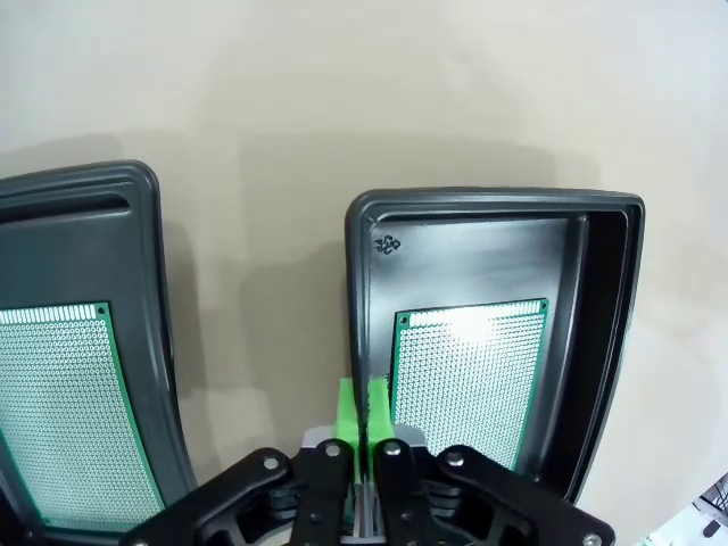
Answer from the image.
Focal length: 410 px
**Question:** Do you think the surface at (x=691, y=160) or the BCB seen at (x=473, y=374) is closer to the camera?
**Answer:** the BCB seen at (x=473, y=374)

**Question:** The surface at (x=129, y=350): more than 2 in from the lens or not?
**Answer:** yes

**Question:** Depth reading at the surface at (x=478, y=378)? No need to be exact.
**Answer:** approx. 7 in

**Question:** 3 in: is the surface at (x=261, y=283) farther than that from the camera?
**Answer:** yes

